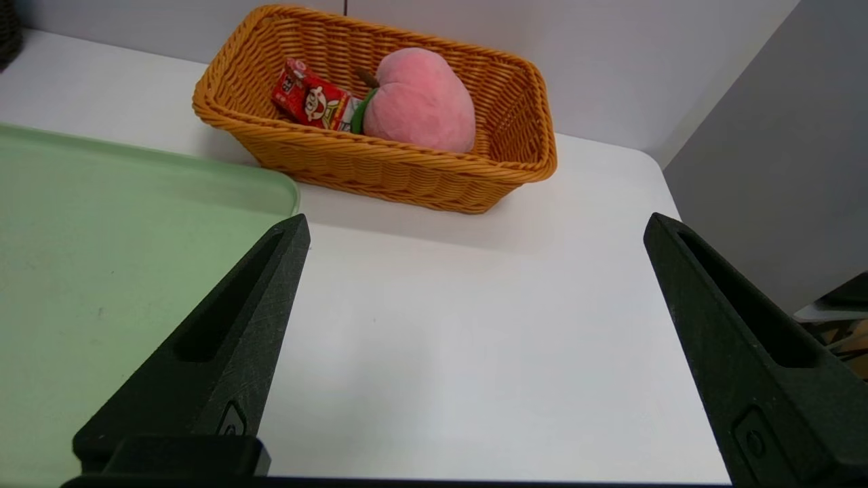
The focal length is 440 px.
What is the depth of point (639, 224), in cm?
46.9
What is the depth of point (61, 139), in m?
0.377
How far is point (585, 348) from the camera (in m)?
0.360
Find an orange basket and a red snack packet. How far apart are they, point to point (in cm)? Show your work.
Orange basket: pixel (407, 179), depth ≈ 38.1 cm
Red snack packet: pixel (310, 104), depth ≈ 40.6 cm
Offset in the image plane ≈ 11.8 cm
Depth offset = 40.6 - 38.1 = 2.5 cm
Distance = sqrt(offset in the image plane^2 + depth offset^2) = sqrt(11.8^2 + 2.5^2) = 12.1 cm
